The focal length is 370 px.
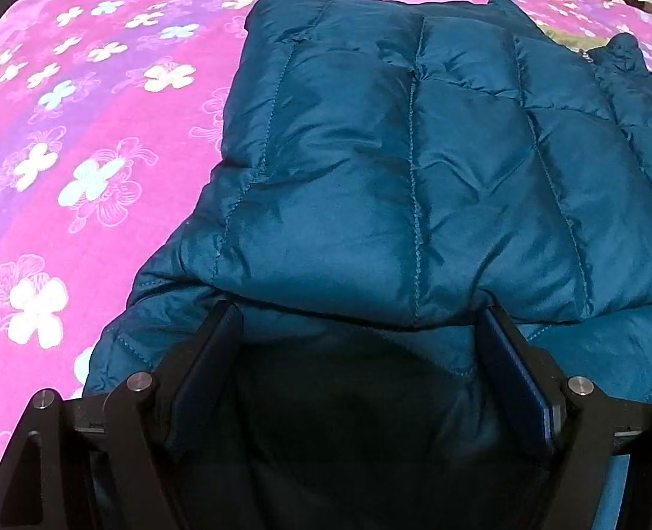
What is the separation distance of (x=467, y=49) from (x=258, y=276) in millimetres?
159

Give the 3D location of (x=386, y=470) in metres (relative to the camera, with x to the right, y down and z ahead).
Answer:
(0.016, 0.059, 0.092)

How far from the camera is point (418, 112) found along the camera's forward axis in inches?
5.31

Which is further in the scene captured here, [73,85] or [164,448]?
[73,85]

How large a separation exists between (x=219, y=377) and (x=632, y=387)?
13.8 centimetres

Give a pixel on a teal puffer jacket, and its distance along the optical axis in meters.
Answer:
(454,164), 0.123 meters

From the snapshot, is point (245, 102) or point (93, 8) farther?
point (93, 8)

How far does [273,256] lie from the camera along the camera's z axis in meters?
0.107

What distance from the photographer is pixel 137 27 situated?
0.276 m

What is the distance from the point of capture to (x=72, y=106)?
20.5 centimetres

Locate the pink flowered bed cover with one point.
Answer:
(37, 117)

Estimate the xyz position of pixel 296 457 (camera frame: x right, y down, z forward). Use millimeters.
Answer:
(-9, 55, 95)

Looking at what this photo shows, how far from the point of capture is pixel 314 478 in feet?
0.301

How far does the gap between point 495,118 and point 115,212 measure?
18.2 centimetres

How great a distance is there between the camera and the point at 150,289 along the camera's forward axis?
113 millimetres

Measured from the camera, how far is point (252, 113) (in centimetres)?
13.5

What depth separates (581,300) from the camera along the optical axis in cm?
10.2

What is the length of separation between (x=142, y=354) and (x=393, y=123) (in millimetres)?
117

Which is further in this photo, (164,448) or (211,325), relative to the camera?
(211,325)
